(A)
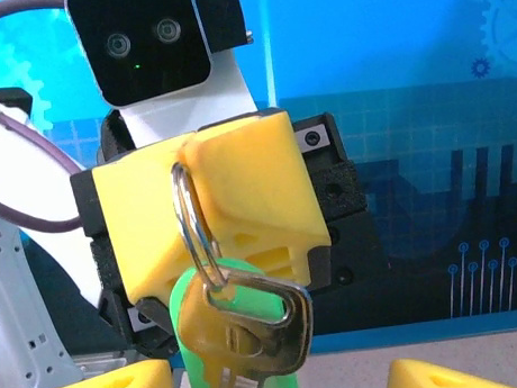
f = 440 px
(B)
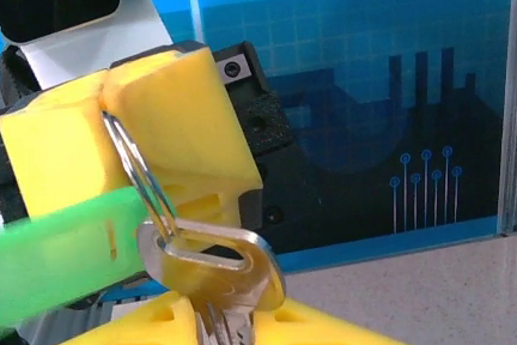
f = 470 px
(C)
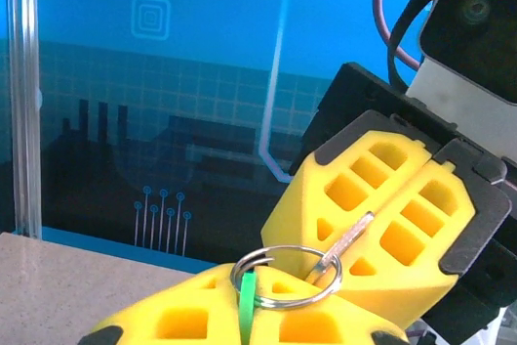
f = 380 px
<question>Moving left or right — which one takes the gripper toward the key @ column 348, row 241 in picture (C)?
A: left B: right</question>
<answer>B</answer>
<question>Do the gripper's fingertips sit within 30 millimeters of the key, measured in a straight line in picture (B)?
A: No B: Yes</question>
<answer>B</answer>
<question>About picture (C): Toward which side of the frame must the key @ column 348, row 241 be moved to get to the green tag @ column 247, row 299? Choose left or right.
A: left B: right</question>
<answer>A</answer>
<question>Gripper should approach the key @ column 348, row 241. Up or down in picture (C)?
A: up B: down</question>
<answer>A</answer>
